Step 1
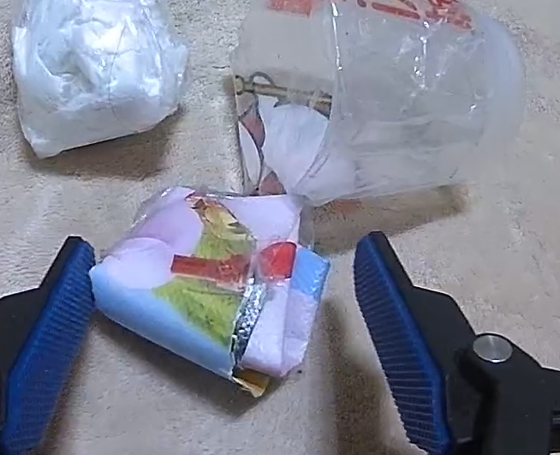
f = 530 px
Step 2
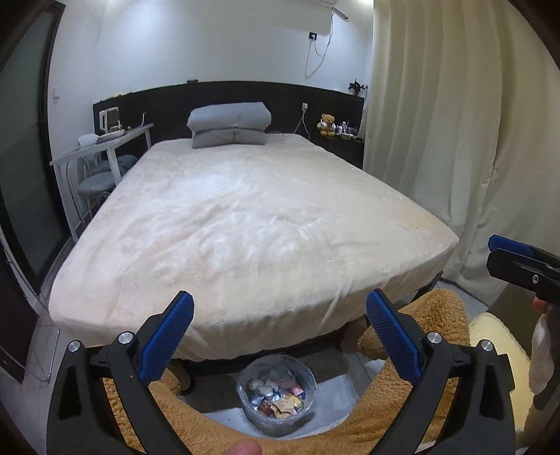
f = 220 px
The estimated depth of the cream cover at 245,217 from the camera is 675 mm.
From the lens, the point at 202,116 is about 1461 mm away.
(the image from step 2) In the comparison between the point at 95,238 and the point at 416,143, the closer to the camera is the point at 95,238.
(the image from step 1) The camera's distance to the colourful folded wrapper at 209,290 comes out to 112 mm.
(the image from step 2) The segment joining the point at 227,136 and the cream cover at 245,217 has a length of 1200 mm.
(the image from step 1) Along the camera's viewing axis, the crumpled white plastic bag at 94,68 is 123 mm out.
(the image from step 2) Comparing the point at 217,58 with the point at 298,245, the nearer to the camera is the point at 298,245.
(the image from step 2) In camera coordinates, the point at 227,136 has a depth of 1571 mm.
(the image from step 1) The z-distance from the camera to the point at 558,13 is 243 mm.
